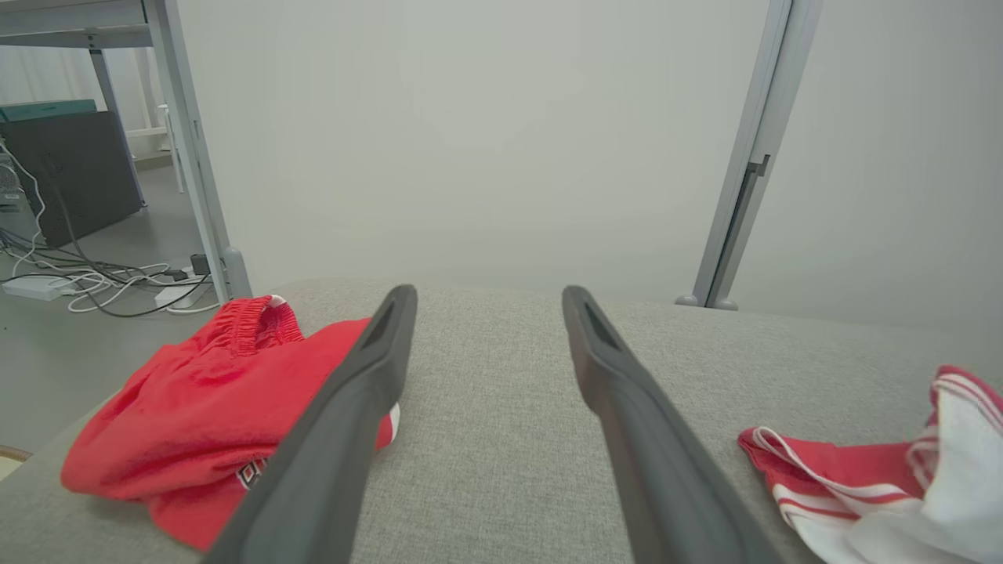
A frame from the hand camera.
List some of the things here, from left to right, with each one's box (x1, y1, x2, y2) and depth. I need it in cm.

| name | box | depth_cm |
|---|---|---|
| red and white cloth | [61, 295, 368, 550] | 18.1 |
| white power strip | [154, 284, 212, 309] | 107.9 |
| black power adapter | [190, 254, 210, 276] | 115.6 |

